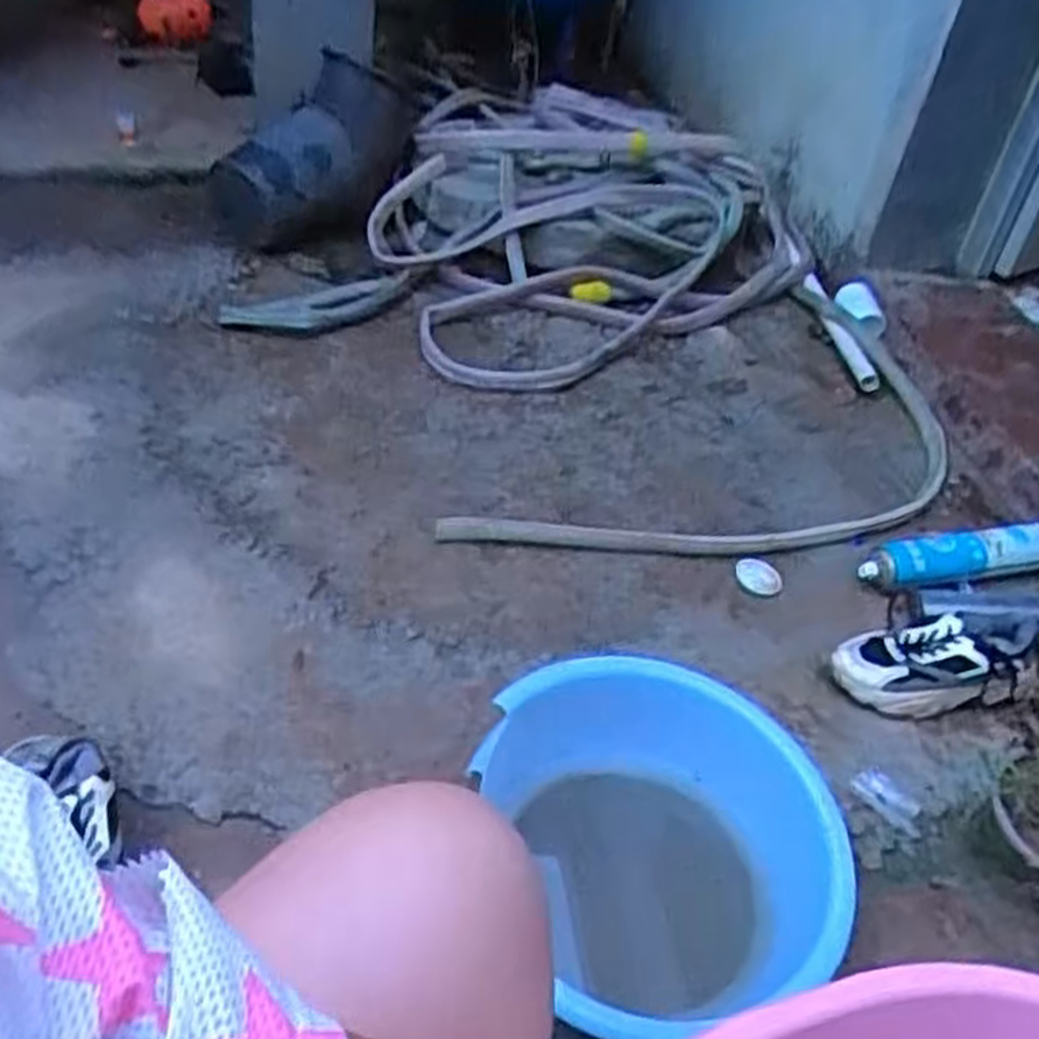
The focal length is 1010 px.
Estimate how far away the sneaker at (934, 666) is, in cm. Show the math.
Edges: (833, 681), (1038, 641)
True size across the view ≈ 24.0 cm
Apparent size = √((1038 - 833)² + (681 - 641)²) = 209 px
Depth = focal length × true size / apparent size = 1010 × 24.0 / 209 = 116.0 cm
